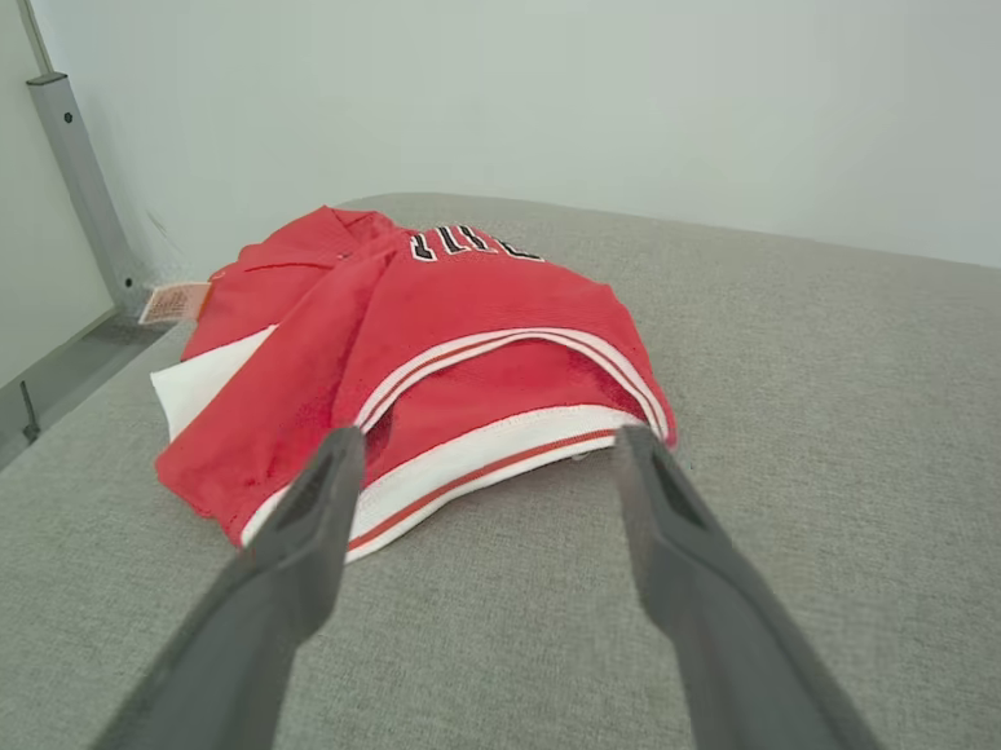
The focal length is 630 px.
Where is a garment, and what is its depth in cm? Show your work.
Pixel: (423, 336)
Opposite edges: (169, 445), (605, 286)
Size in the image = sqrt((605 - 169)**2 + (445 - 286)**2) = 464 px
Physical size ~ 19.4 cm
Depth = focal length * physical size / size in the image = 630 * 19.4 / 464 = 26.3 cm
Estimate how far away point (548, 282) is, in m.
0.292
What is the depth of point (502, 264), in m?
0.301
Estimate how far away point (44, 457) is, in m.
0.284
